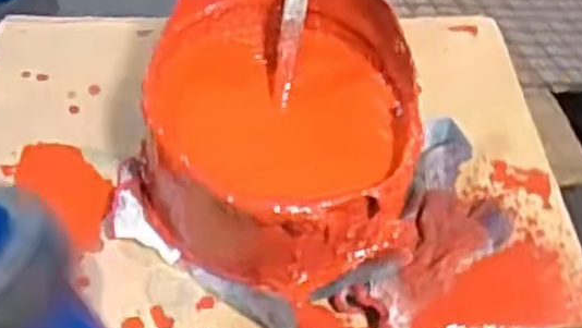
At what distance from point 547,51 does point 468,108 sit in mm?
489

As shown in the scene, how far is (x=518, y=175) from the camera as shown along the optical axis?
0.589 m

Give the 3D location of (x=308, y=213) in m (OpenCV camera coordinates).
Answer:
(0.009, 0.026, 0.445)

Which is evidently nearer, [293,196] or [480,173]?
[293,196]

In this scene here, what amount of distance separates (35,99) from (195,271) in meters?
0.172

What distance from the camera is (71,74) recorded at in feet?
1.945

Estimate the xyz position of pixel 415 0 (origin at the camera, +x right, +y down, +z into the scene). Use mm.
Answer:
(179, -234, 1194)

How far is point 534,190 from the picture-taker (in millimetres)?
582

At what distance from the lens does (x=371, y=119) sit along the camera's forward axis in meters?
0.508

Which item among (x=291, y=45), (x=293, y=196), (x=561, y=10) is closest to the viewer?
(x=293, y=196)

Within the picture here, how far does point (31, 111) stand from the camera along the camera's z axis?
0.569 metres

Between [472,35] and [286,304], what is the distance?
0.283 meters

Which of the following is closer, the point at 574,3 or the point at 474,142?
the point at 474,142

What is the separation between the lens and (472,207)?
1.834 ft

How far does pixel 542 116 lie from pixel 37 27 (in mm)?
668

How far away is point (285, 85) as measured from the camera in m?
0.510

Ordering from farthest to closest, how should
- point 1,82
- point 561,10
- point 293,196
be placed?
point 561,10 > point 1,82 > point 293,196

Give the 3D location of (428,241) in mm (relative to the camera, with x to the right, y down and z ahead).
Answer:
(86, 48, 527)

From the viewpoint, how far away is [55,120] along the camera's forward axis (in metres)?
0.568

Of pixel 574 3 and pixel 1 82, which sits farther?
pixel 574 3

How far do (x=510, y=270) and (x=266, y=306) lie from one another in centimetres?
16.9

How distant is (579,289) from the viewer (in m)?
0.538
